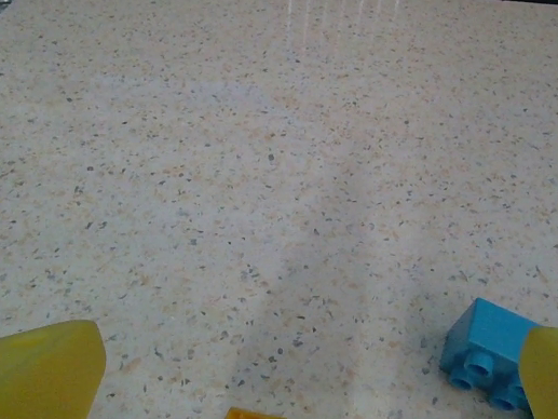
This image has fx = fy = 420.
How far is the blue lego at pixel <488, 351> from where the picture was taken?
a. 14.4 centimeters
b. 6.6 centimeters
a
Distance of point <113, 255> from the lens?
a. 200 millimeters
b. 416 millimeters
a
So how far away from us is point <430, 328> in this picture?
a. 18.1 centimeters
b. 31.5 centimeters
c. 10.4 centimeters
a
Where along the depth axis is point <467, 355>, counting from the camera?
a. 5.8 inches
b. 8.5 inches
a
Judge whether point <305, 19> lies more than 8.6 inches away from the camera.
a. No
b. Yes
b
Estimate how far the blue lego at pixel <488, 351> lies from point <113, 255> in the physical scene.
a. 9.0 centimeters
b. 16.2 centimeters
b
